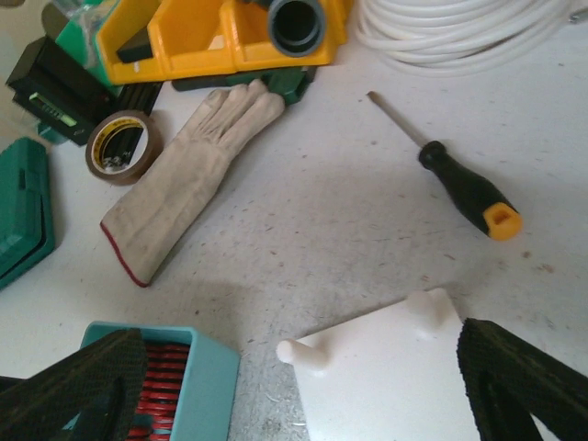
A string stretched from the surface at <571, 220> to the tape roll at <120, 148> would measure 19.2 inches.
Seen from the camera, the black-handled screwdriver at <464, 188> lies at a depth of 10.1 inches.
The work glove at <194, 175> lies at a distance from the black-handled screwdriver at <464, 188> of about 10.0 inches.
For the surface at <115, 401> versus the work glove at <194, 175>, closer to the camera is the surface at <115, 401>.
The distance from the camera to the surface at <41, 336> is 15.5 inches.
